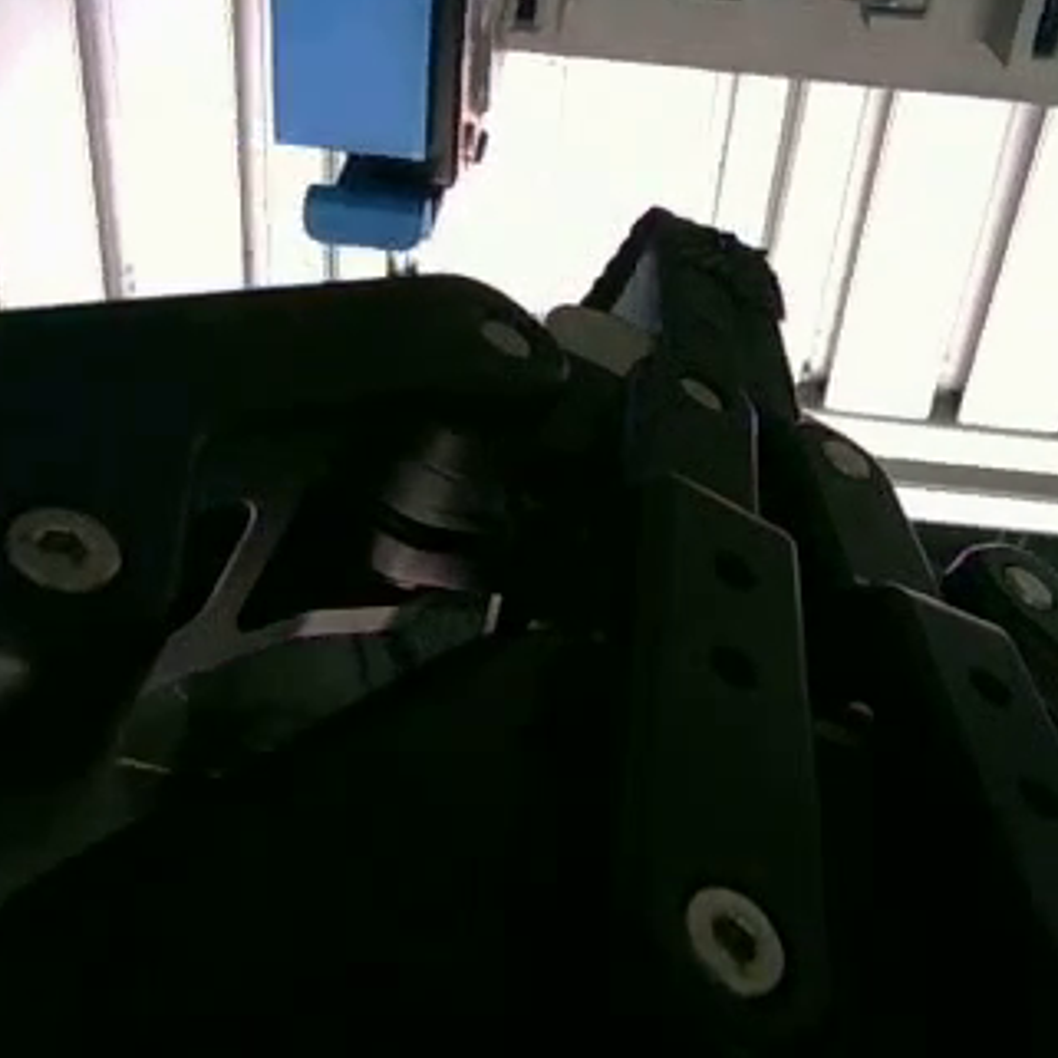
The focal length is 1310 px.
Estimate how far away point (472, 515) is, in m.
0.109
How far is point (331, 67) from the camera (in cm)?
16.9
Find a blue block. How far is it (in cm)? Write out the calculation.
Location: (351, 11)
Edges: (276, 47), (430, 51)
Size in pixels = √((430 − 276)² + (51 − 47)²) = 154 px
Actual size ≈ 2.0 cm
Distance = focal length × actual size ÷ size in pixels = 1310 × 2.0 ÷ 154 = 17.0 cm
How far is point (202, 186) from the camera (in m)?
0.354
